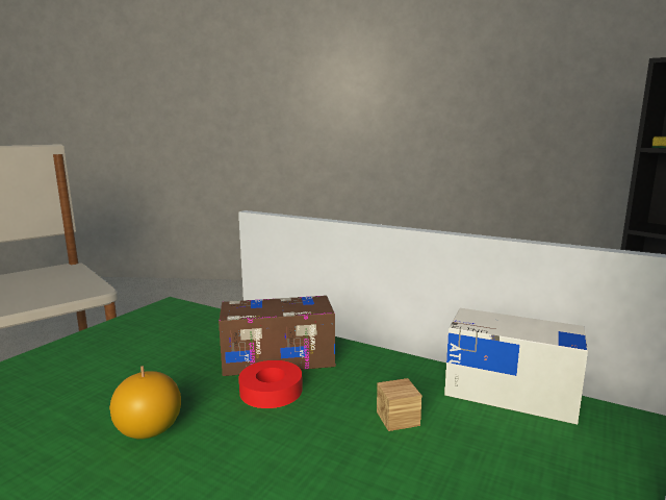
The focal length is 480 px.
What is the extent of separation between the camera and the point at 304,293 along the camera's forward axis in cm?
92.0

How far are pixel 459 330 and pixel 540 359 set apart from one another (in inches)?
3.12

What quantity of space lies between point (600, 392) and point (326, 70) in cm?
225.8

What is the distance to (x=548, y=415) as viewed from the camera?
470 millimetres

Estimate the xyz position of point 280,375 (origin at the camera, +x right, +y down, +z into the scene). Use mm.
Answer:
(-58, 139, 533)

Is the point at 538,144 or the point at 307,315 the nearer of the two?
the point at 307,315

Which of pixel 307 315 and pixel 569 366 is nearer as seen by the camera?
pixel 569 366

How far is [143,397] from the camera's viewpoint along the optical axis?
422mm

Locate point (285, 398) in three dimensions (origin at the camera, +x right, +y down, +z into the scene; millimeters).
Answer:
(-49, 153, 494)

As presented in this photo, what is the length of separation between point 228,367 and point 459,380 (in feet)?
0.843

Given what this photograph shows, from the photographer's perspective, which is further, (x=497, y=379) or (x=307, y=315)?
(x=307, y=315)

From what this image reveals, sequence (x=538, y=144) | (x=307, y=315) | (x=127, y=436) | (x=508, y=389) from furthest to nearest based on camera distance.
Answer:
(x=538, y=144)
(x=307, y=315)
(x=508, y=389)
(x=127, y=436)

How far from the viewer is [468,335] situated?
1.592 ft

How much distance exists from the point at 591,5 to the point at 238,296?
7.690 feet

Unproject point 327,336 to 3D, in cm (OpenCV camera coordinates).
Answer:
(-0.7, 10.2, 56.2)

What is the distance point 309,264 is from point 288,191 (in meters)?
1.905

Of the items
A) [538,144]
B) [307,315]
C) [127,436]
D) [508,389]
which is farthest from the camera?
[538,144]

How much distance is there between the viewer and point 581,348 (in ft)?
1.462

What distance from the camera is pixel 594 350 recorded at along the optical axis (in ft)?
2.237

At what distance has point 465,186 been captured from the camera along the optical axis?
2.671 meters

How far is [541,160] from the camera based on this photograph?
8.542 feet

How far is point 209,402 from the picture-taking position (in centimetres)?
50.1
